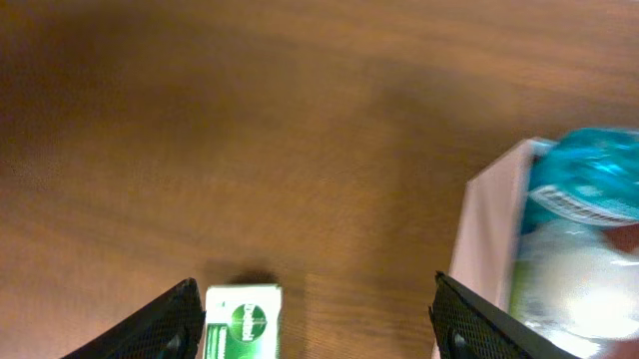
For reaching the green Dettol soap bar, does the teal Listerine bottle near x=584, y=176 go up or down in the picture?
down
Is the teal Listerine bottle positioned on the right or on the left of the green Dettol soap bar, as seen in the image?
right
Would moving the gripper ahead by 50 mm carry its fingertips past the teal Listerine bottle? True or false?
false
